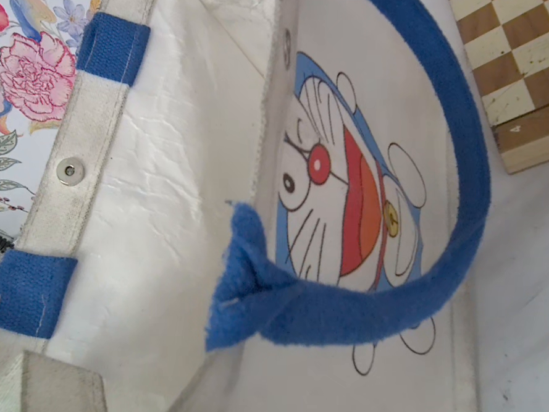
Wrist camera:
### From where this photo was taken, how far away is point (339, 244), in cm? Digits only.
17.9

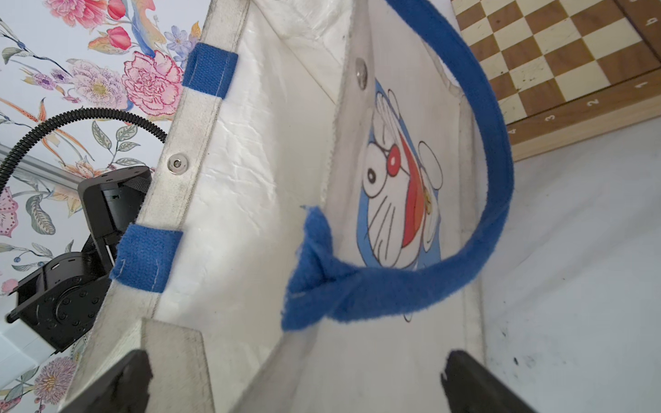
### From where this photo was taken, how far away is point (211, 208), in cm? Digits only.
22.4

